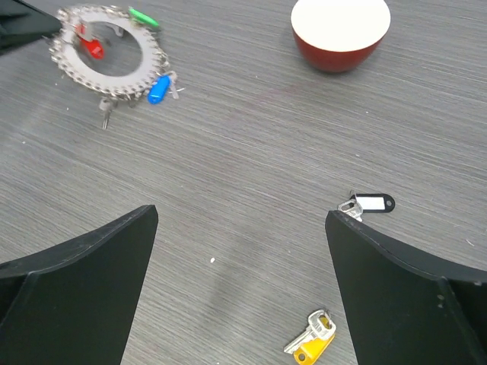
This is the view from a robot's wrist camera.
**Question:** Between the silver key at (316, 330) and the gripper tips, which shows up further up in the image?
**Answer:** The gripper tips are further up in the image.

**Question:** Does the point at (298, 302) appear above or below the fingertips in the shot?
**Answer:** The point at (298, 302) appears below the fingertips in the shot.

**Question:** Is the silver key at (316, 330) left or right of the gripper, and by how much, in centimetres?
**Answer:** The arm's lateral step to align the jaws with the silver key at (316, 330) is 7.1 cm to the right.

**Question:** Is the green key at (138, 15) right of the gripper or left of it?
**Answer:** Relative to the gripper, the green key at (138, 15) is on the left.

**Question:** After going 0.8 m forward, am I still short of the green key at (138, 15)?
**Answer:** nope

